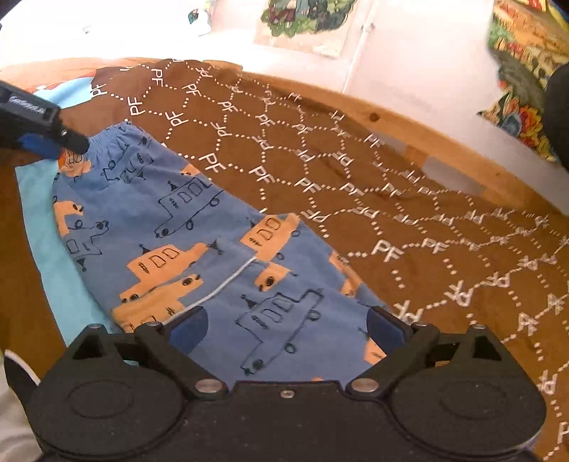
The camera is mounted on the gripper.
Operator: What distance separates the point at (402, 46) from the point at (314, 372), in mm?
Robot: 644
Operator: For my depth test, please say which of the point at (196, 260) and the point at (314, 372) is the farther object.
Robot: point at (196, 260)
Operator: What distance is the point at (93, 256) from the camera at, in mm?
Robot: 183
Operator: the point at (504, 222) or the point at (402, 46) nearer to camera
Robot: point at (504, 222)
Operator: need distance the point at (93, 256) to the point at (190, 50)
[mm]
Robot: 814
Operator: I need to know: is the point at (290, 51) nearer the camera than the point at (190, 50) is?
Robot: Yes
